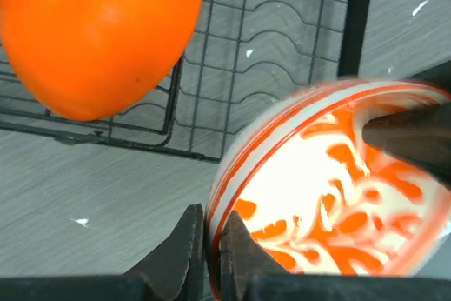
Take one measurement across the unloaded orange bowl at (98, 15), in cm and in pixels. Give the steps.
True size ~ 8.7 cm
Edges: (1, 39), (189, 39)
Apparent size = 189 - 1 = 188 px
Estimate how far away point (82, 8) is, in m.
0.155
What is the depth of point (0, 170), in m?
0.419
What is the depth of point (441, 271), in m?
0.511
